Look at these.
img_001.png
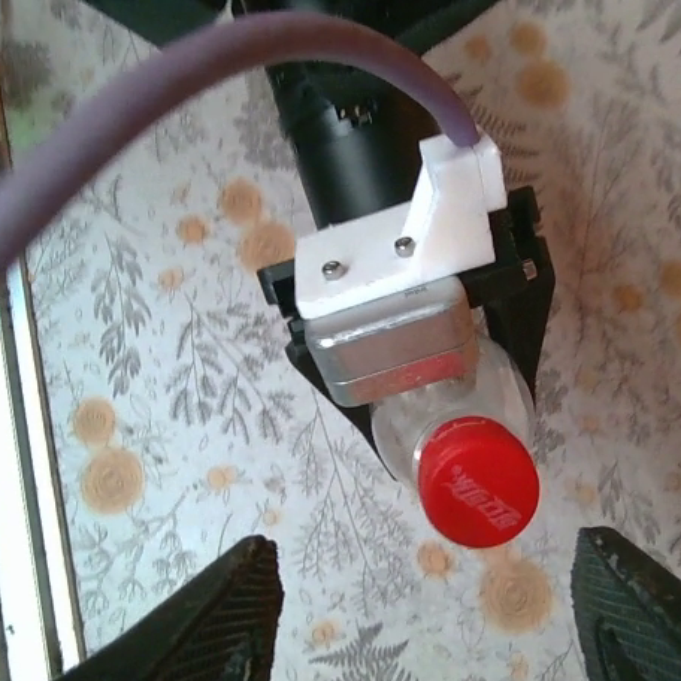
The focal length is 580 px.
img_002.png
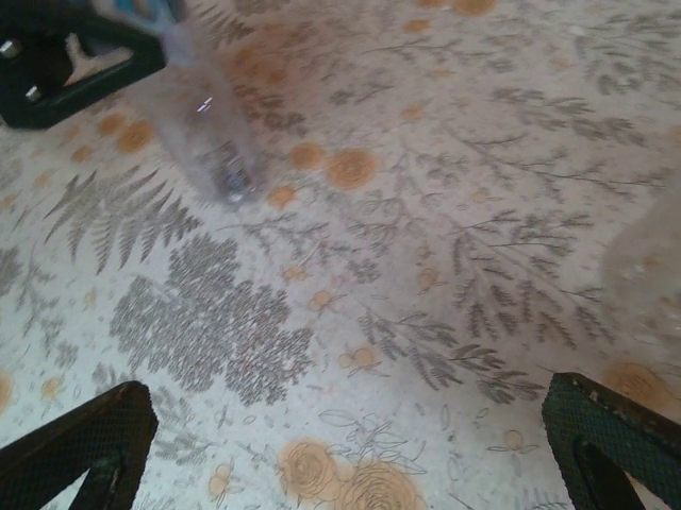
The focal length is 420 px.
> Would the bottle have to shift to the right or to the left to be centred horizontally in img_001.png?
left
